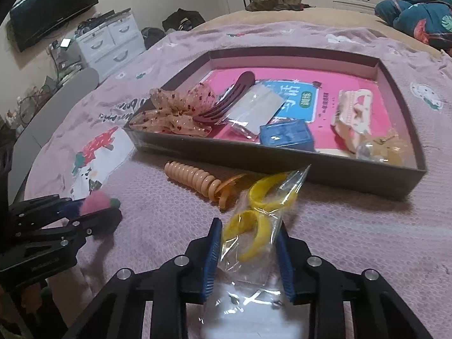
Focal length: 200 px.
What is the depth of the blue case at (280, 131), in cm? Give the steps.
Actual span ≈ 4.3 cm
Opposite edges: (260, 129), (312, 136)
Apparent span = √((312 - 260)² + (136 - 129)²) = 52 px
Depth = focal length × actual span / apparent span = 200 × 4.3 / 52 = 16.5 cm
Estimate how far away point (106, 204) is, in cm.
15.2
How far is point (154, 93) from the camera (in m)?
0.22
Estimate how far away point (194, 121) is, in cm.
19.9
